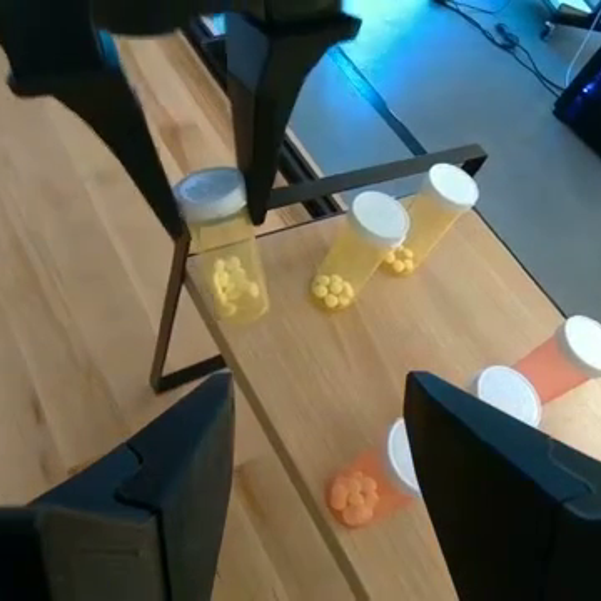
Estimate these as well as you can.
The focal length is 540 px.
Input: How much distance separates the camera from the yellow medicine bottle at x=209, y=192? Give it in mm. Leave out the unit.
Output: 188
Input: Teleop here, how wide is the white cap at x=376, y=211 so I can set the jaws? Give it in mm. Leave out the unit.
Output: 27
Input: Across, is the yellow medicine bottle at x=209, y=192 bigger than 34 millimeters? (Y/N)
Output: N.
